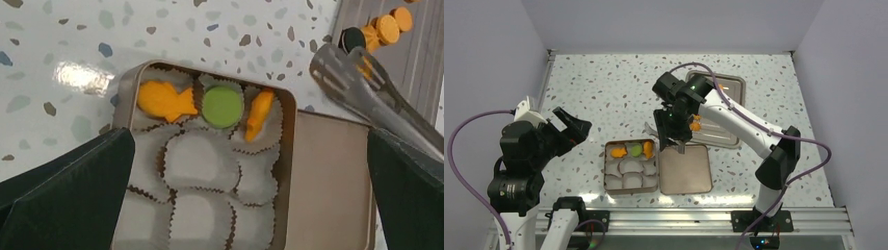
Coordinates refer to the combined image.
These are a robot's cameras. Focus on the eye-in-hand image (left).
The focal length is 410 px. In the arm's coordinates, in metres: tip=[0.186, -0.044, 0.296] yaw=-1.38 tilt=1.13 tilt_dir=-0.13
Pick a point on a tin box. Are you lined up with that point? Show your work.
Tin box: pixel (126, 94)
Going straight down, the gripper lands at: (88, 141)
Gap right in the picture ~ 0.025 m
Gap up in the picture ~ 0.044 m
Picture right, in the arm's axes = (cos(yaw), sin(yaw)) = (cos(-1.38), sin(-1.38)) = (0.190, -0.982)
Picture up, in the arm's axes = (-sin(yaw), cos(yaw)) = (0.982, 0.190)
Move = gap right * picture right + gap up * picture up = 0.025 * (0.190, -0.982) + 0.044 * (0.982, 0.190) = (0.048, -0.016) m
Target = tip + move = (0.186, -0.044) + (0.048, -0.016) = (0.234, -0.060) m
Distance to move = sqrt(0.048**2 + (-0.016)**2) = 0.051 m
Lined up (within 0.02 m)? 0.051 >= 0.02, so no
